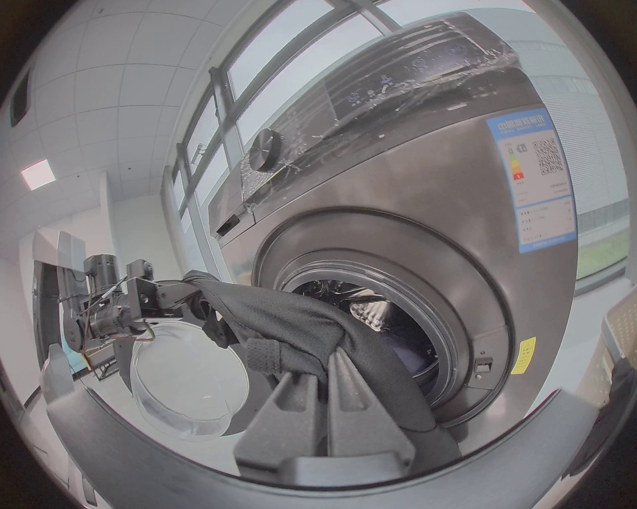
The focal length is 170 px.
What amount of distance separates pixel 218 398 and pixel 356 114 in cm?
58.0

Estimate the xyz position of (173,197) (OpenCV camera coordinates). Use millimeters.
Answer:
(-2976, -1156, 2763)

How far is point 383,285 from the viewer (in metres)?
0.178

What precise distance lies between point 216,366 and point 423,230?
17.72 inches

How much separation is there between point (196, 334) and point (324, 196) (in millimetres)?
371

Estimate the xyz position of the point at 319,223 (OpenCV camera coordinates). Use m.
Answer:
(0.000, -0.036, 0.206)

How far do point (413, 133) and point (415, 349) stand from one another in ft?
1.324

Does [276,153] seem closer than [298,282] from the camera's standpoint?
Yes

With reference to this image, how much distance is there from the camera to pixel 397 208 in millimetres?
143

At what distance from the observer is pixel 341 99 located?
13.2 cm

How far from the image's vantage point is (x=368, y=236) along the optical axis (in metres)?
0.177

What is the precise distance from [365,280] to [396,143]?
0.140 meters

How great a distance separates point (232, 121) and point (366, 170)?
6.277 ft

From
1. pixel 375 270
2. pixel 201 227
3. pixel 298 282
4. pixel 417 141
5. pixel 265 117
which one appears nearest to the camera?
pixel 417 141

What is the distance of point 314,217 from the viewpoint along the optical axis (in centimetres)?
20.5

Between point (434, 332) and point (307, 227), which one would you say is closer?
point (434, 332)

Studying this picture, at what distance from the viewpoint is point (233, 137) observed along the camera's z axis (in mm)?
1330

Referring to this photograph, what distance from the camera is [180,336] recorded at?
0.937 ft

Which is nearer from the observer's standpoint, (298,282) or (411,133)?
(411,133)

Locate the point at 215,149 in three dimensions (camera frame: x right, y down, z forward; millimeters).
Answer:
(-1176, -1183, 1599)

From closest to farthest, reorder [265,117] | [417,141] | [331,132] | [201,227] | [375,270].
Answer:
1. [417,141]
2. [331,132]
3. [375,270]
4. [265,117]
5. [201,227]

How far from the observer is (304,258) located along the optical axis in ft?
0.809

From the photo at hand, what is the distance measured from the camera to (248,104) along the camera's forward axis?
3.855 feet
